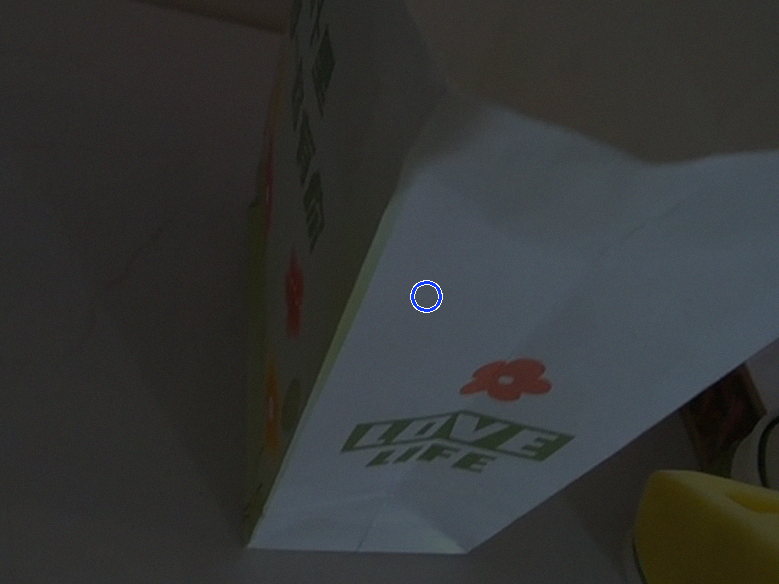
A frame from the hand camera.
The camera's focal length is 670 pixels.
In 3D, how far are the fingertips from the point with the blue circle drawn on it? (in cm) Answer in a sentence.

The point with the blue circle drawn on it sits 6.7 centimeters from the gripper's fingertips.

